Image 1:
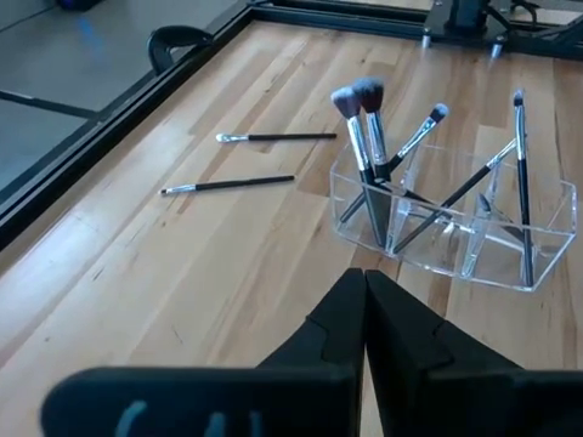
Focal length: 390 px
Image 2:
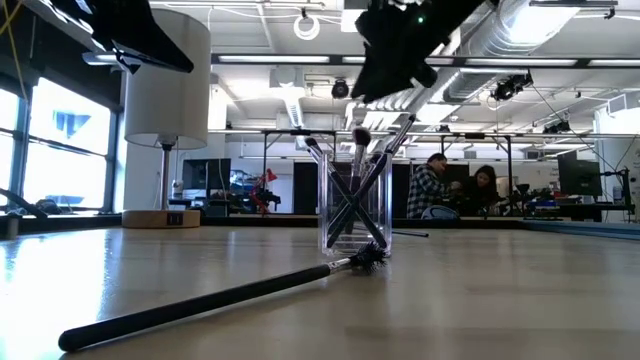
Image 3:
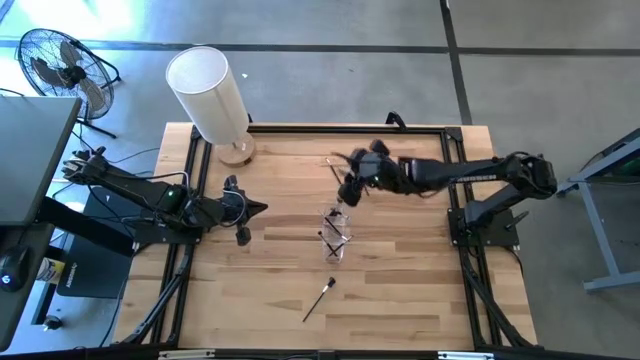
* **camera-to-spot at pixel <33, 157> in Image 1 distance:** 188.1 cm
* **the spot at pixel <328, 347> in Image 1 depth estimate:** 6.3 cm
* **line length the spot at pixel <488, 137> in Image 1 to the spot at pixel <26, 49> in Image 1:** 303.3 cm
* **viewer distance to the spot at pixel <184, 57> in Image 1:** 59.5 cm
